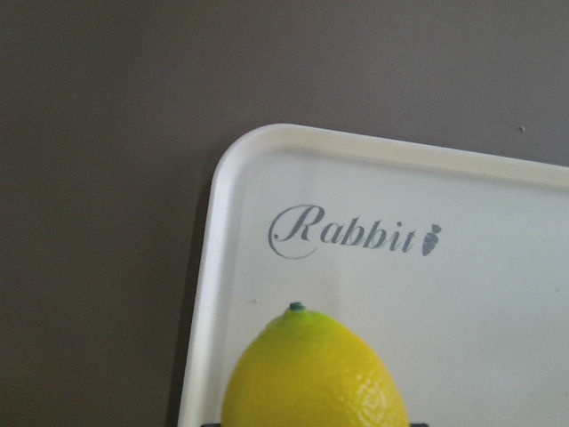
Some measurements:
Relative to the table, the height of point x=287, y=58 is zero inches.
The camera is eight inches above the table.
